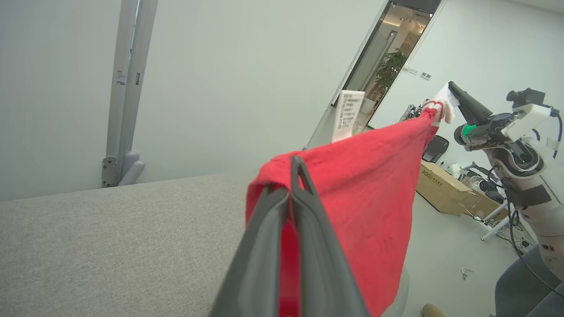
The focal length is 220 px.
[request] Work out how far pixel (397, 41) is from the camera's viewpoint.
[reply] 3.689 meters
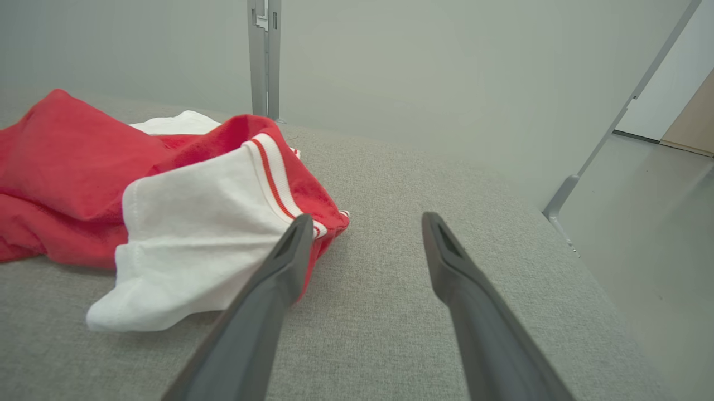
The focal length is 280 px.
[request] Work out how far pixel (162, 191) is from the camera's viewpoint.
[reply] 0.154 meters
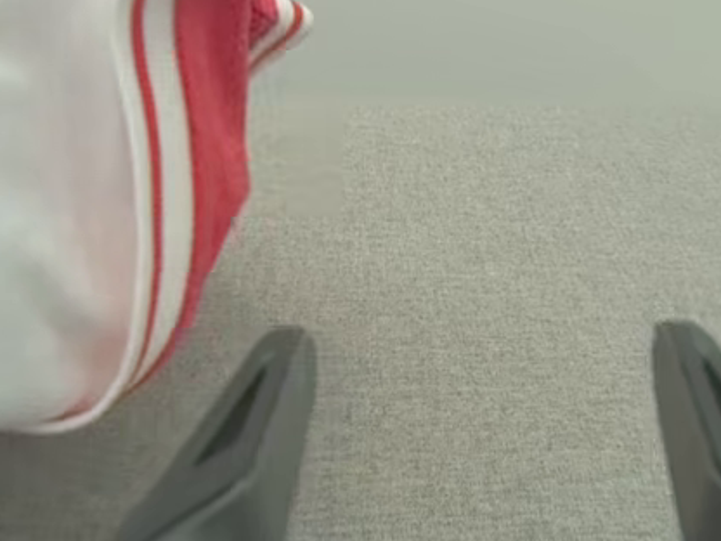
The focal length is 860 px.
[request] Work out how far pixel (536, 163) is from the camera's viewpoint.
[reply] 0.400 meters
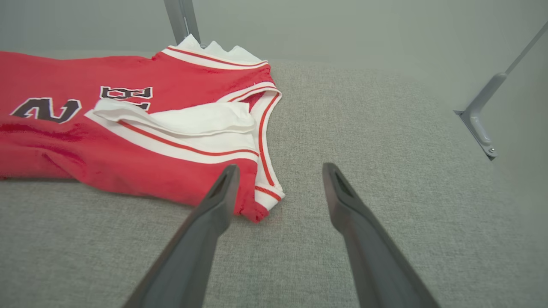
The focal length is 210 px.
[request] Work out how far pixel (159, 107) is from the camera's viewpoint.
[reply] 0.227 meters
